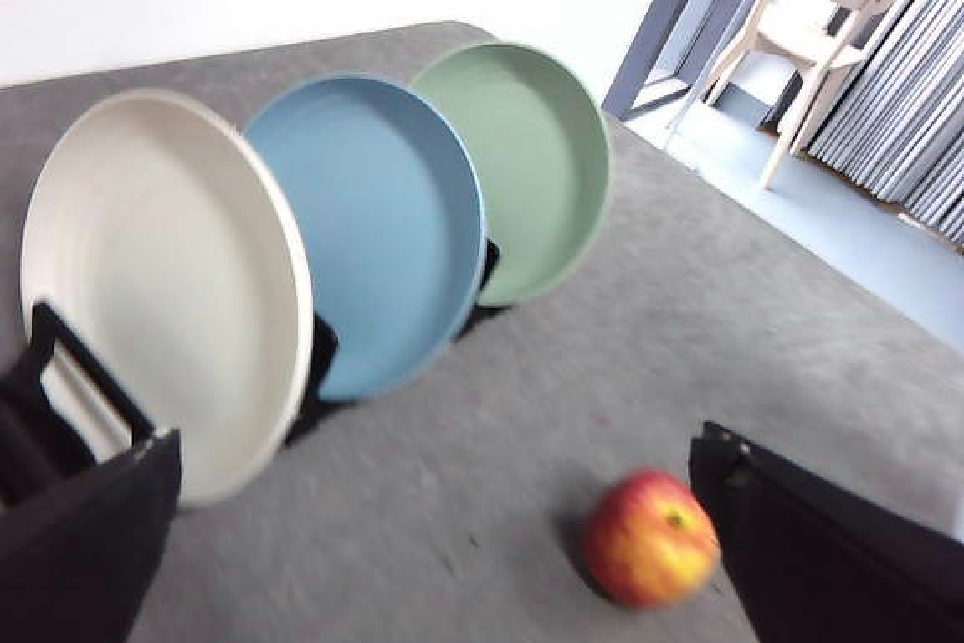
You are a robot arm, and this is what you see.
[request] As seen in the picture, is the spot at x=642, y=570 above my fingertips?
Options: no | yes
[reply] no
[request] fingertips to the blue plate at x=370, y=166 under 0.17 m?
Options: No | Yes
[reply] No
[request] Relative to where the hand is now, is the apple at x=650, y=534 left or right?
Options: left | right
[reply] right
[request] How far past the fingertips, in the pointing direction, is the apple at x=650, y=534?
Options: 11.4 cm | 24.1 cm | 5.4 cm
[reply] 24.1 cm
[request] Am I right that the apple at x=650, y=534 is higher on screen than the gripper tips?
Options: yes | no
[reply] no
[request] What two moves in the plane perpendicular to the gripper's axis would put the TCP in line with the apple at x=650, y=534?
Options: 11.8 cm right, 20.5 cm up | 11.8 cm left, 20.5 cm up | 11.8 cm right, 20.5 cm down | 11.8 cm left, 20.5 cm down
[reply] 11.8 cm right, 20.5 cm down
